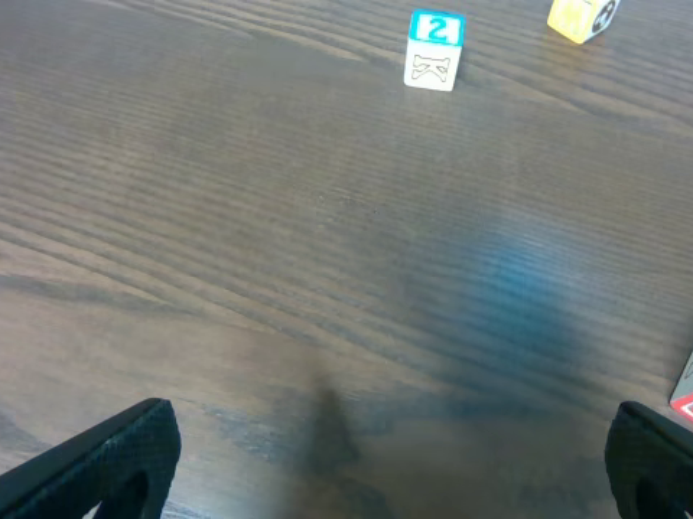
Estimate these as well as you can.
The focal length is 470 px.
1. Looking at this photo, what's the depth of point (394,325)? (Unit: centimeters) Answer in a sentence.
Measured from the camera, point (394,325) is 19.9 centimeters away.
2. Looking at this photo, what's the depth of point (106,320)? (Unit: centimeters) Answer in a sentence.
Measured from the camera, point (106,320) is 20.4 centimeters away.
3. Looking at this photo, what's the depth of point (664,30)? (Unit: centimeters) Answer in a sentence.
Measured from the camera, point (664,30) is 30.4 centimeters away.
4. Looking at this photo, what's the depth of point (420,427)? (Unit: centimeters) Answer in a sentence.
Measured from the camera, point (420,427) is 17.8 centimeters away.
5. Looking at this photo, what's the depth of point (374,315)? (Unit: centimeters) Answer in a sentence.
Measured from the camera, point (374,315) is 20.2 centimeters away.
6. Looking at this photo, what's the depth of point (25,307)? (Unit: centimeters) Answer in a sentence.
Measured from the camera, point (25,307) is 20.8 centimeters away.
